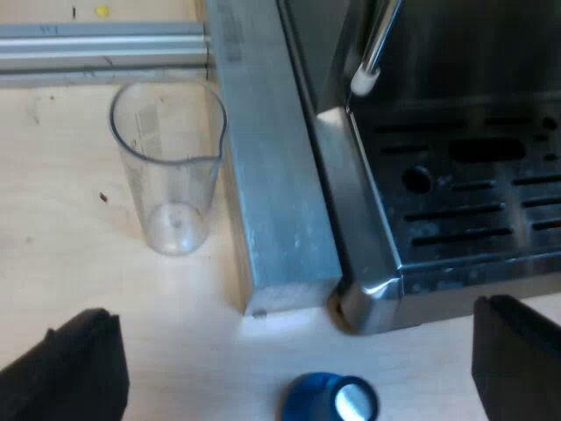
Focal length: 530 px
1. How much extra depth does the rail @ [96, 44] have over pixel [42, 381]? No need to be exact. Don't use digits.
Twenty-eight centimetres.
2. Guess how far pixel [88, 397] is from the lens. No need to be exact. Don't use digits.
Ten centimetres.
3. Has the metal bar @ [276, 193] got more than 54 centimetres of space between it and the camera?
No.
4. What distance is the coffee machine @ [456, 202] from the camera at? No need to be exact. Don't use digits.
Thirty-two centimetres.
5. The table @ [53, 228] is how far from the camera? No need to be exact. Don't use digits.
Thirty-three centimetres.
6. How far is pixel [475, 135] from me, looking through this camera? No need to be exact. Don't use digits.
Thirty-five centimetres.
